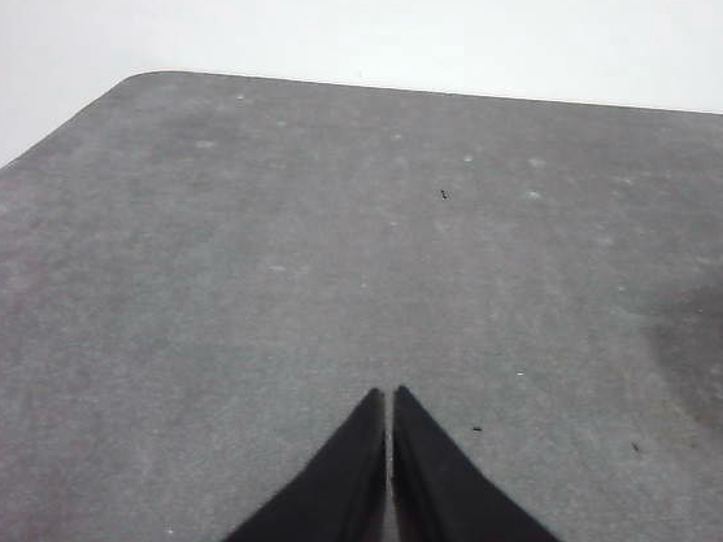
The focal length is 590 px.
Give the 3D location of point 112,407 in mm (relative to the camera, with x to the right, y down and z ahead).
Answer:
(-111, 61, 272)

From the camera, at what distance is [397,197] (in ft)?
1.512

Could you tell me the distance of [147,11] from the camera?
65.9 cm

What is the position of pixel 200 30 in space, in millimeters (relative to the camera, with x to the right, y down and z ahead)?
(-179, -268, 666)

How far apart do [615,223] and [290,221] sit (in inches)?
9.72

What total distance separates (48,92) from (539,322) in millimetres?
646

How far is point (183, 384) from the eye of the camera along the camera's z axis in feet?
0.936

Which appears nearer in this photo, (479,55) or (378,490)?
(378,490)

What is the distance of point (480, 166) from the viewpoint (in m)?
0.519

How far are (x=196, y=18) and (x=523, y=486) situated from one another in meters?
0.608

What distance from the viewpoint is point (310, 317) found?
332mm

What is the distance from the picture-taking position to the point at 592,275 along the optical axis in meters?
0.383

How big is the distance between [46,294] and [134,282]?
4.5 cm

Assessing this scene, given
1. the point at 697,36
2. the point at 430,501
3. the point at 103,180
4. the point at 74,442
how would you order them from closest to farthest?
the point at 430,501
the point at 74,442
the point at 103,180
the point at 697,36

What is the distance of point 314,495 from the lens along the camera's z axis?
0.269 feet

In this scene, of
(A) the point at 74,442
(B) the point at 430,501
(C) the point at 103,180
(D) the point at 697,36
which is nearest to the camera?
(B) the point at 430,501

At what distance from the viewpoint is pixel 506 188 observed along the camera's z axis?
0.486m

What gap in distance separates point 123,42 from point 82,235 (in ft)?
1.256

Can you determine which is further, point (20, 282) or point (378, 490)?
point (20, 282)

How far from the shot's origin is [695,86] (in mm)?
665

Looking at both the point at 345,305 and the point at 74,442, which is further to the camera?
the point at 345,305

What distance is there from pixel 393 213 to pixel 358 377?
0.175m

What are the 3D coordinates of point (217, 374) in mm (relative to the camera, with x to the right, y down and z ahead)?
(-70, 50, 292)
